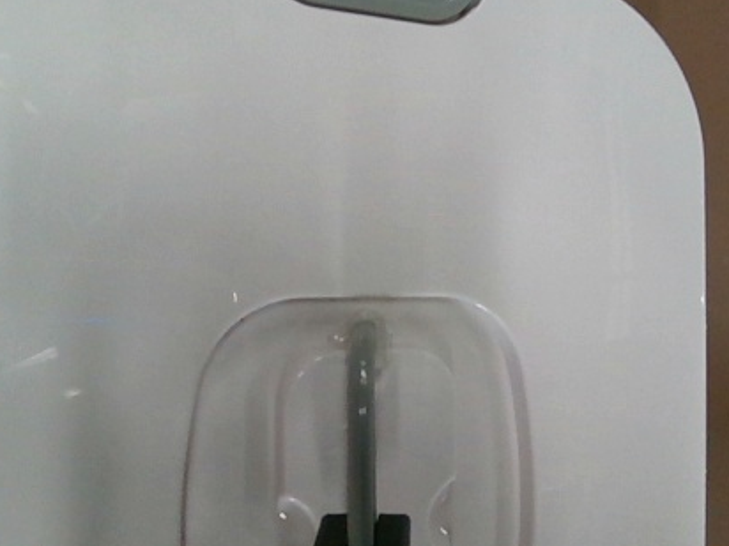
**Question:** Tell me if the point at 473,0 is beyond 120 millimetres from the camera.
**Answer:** yep

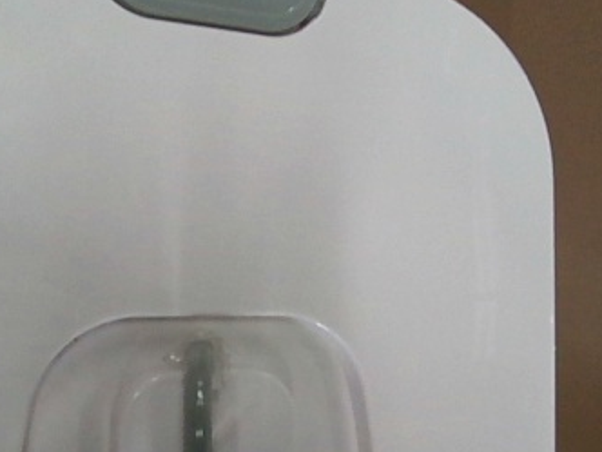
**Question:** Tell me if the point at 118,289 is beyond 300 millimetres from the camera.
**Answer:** nope

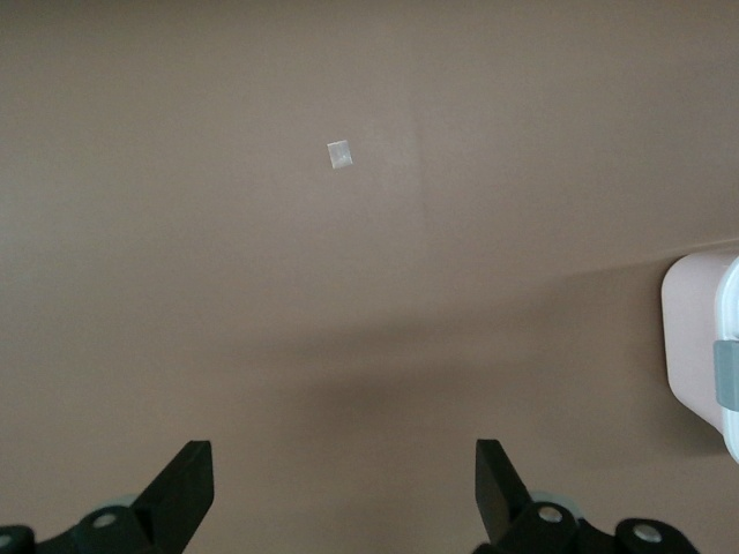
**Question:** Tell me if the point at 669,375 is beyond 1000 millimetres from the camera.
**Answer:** nope

